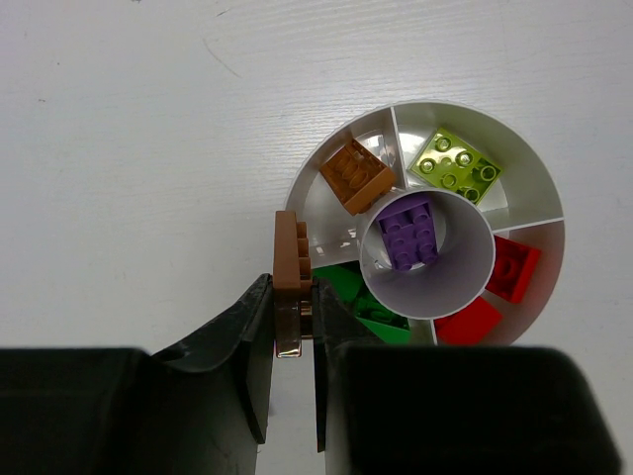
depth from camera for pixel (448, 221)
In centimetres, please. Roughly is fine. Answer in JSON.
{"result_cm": 22}

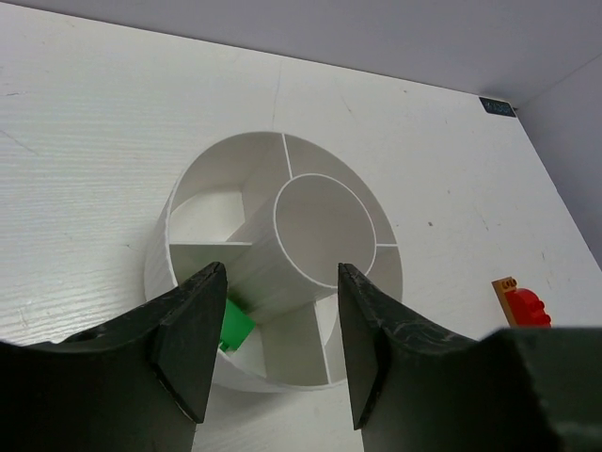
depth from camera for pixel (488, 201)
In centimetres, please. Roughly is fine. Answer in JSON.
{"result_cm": 51}

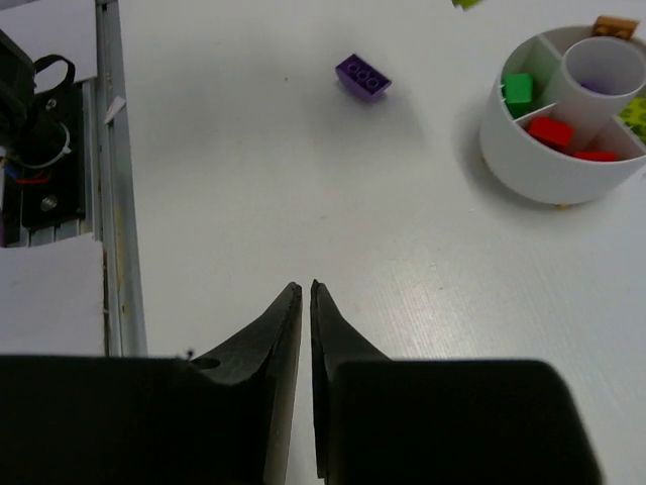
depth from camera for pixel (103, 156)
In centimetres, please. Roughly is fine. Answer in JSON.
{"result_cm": 49}

